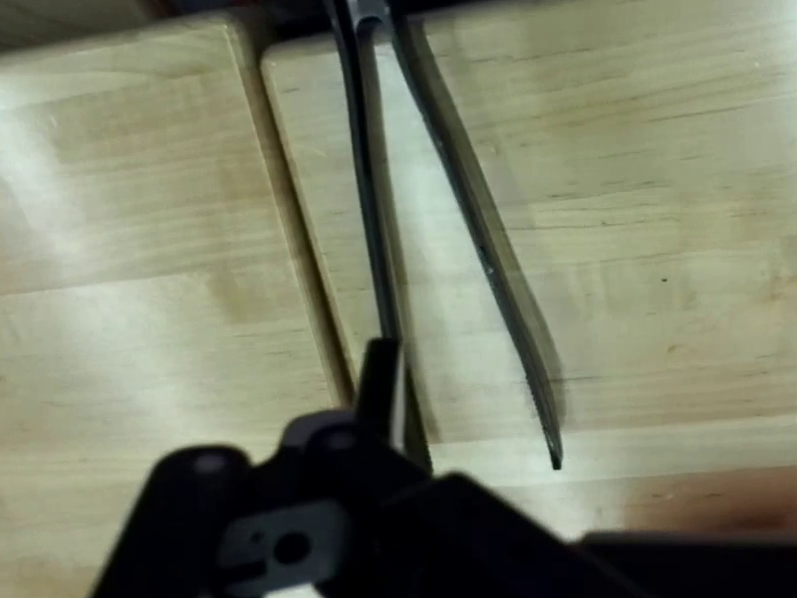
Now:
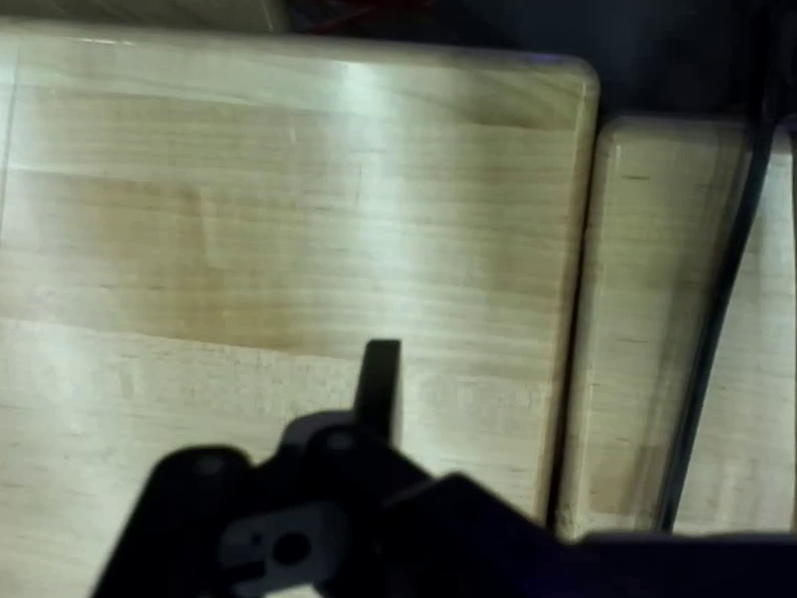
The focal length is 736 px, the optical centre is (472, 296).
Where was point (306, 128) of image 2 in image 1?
[58, 113]
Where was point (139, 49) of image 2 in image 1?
out of view
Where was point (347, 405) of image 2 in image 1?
[164, 311]
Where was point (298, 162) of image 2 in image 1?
[61, 141]
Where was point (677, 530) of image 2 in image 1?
[422, 346]
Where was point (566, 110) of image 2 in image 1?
[223, 52]
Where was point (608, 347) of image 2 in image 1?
[322, 222]
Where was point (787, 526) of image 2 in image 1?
[497, 324]
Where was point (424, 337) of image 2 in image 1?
[195, 247]
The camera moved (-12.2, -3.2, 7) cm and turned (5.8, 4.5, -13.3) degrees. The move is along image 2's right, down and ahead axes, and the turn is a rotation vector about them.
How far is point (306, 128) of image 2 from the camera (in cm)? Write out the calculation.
Match in image 1: (58, 113)
Lens distortion: small
Without the rotation = (58, 113) rotated by (-5.8, -4.5, 13.3) degrees = (38, 85)
Disparity in x = 38 − 306 = -268 px
Pixels from centre = 38 − 472 = -434 px
Depth = (focal length × move right − pixels from centre × move ahead) / disparity = (736 × (-12.2) − (-434) × 7) / (-268) = (-8979.2 − (-3038)) / (-268) = -5941.2 / (-268) = 22.2 cm
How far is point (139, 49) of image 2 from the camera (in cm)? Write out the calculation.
Match in image 1: out of view, so can't triangulate
Depth ≈ 22.1 cm
